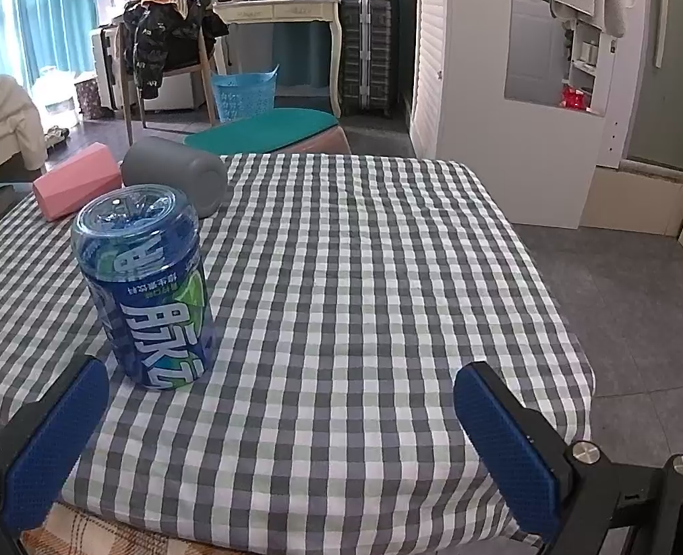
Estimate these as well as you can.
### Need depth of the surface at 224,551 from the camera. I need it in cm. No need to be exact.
19 cm.

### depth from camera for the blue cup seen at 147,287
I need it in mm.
Depth: 191 mm.

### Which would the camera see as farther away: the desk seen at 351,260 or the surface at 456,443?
It's the desk seen at 351,260.

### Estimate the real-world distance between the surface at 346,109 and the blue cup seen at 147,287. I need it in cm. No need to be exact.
About 240 cm.

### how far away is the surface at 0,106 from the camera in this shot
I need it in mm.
That's 1124 mm.

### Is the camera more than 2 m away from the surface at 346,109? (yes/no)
Yes.

